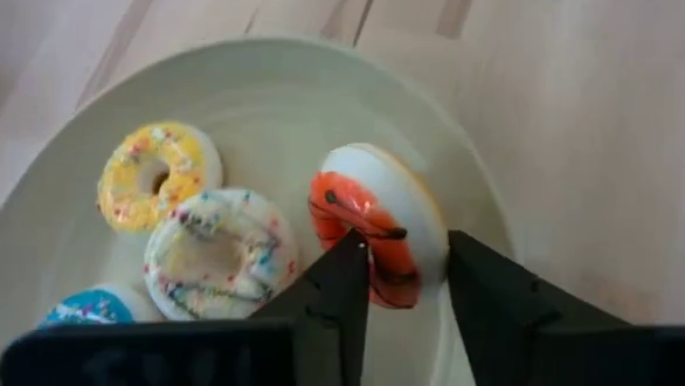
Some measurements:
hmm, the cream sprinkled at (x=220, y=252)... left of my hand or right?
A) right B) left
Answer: B
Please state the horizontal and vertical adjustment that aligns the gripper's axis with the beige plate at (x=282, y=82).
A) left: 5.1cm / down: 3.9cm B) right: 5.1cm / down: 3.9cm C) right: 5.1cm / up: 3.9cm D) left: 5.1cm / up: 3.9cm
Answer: D
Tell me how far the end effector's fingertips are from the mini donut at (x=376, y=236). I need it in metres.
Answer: 0.019m
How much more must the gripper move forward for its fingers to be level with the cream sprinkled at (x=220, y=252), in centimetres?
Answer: 0.8cm
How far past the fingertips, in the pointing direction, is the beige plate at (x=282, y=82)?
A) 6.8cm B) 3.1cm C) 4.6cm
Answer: A
